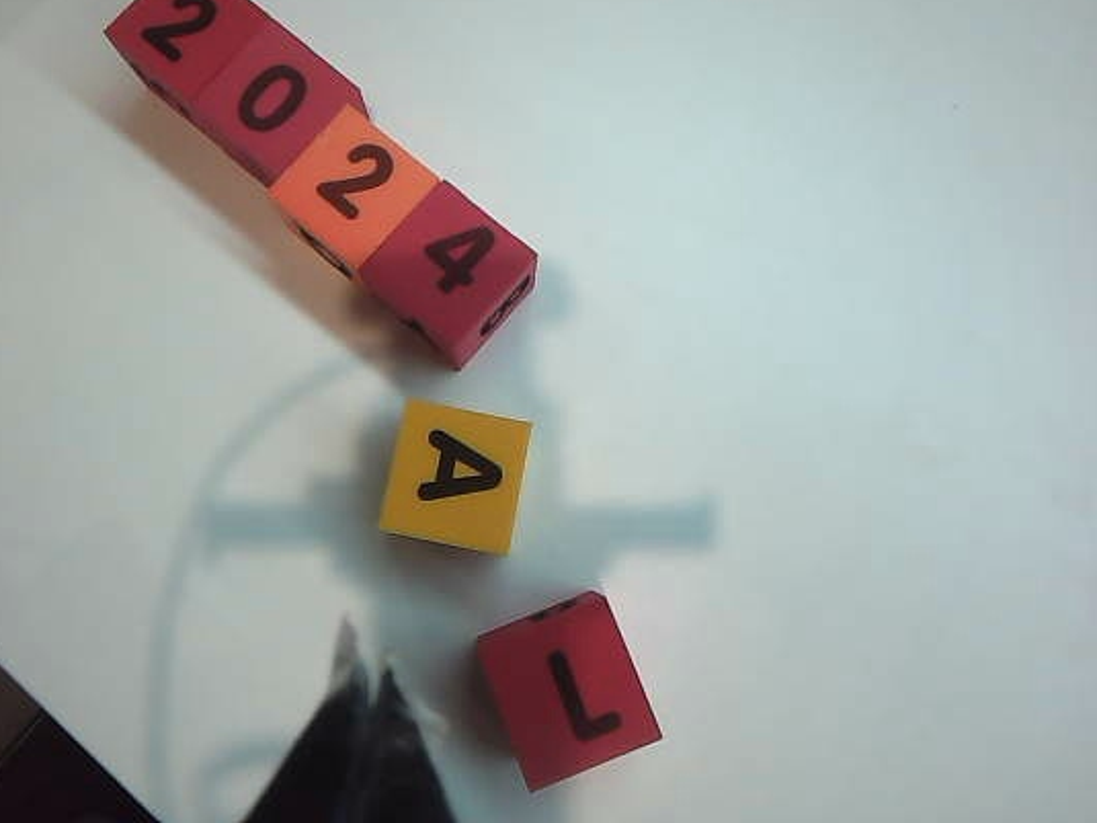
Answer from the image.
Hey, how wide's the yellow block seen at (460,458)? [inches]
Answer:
~1.9 inches
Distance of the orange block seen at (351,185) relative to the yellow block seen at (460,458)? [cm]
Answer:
~11.7 centimeters
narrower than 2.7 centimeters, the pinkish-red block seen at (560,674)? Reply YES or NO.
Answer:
NO
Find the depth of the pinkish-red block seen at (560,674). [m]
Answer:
~0.331 meters
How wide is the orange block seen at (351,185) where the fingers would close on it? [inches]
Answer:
~2.0 inches
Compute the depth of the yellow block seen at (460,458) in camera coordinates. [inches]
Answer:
~13.7 inches
